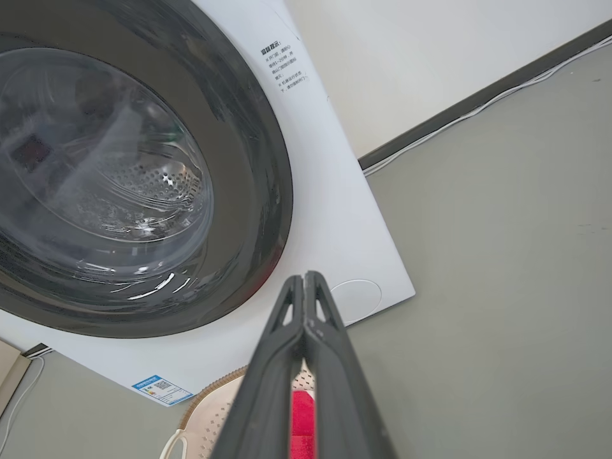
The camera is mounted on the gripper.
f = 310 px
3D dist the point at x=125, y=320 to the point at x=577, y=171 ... 85.1 centimeters
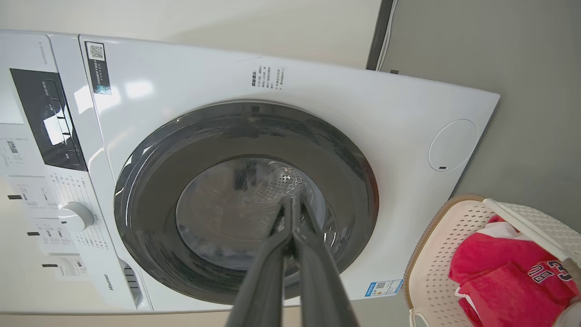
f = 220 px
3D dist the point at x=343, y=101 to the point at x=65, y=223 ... 55.6 centimeters
